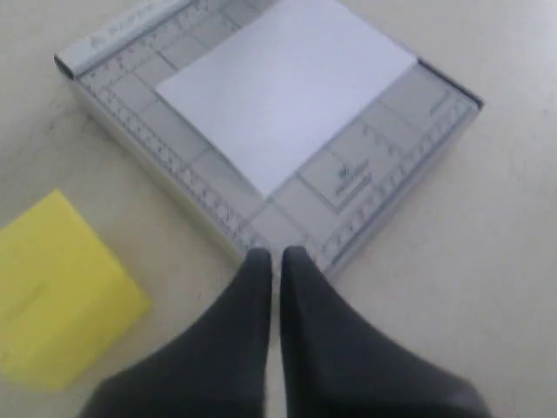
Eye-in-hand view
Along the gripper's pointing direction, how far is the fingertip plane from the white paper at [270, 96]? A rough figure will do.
about 7 inches

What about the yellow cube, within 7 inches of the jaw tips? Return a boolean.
true

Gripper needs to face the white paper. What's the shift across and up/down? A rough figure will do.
left by 0 inches; up by 1 inch

